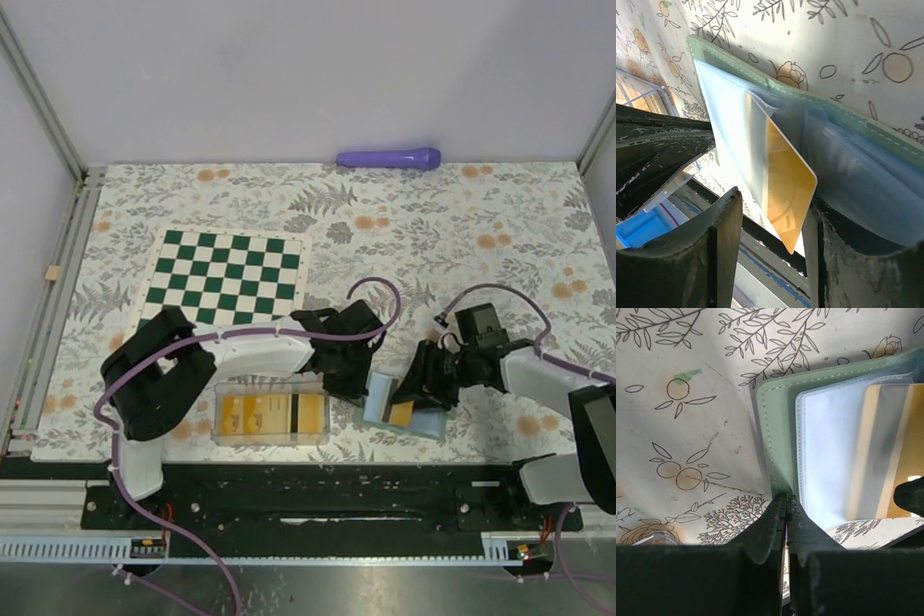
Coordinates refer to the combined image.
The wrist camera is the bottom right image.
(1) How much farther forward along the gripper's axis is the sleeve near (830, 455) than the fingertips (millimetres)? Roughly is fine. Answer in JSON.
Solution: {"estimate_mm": 11}
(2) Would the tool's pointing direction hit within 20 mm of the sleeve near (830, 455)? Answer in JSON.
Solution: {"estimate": false}
